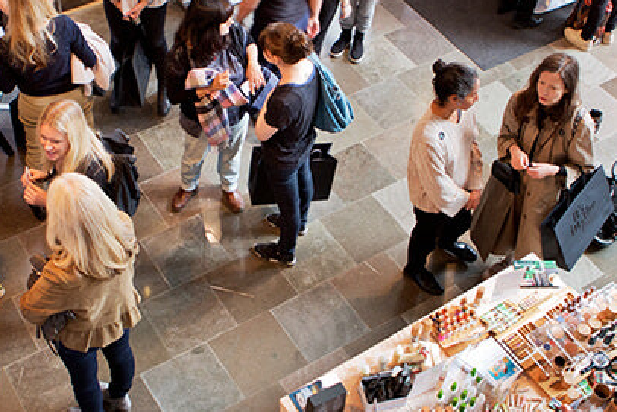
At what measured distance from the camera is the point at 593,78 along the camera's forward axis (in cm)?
632

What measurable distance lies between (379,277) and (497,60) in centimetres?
223

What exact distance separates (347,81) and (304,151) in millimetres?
1842

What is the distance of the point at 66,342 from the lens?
3.49 metres

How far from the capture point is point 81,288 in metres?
3.20

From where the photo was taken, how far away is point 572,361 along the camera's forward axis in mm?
3600

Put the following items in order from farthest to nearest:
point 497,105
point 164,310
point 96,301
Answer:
point 497,105 → point 164,310 → point 96,301

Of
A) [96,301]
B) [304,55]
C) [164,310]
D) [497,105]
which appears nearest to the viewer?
[96,301]

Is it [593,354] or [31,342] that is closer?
[593,354]

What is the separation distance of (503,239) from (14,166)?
2932 mm

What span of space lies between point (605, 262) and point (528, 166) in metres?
1.34

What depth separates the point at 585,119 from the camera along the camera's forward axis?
4029 millimetres

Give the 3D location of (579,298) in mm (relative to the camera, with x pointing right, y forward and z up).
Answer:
(1131, 3875, -382)

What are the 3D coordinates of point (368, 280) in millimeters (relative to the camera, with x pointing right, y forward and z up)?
(322, 4963, -401)

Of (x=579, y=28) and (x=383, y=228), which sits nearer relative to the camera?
(x=383, y=228)

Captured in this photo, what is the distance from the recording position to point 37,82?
4311 millimetres

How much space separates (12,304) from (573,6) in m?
4.72

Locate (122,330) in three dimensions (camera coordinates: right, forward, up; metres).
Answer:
(-0.75, 3.60, -0.50)

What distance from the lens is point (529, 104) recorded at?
4.10m

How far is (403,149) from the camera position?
5.68 metres

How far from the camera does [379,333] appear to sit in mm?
4720

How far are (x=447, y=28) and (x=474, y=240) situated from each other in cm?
249

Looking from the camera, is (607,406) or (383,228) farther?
(383,228)
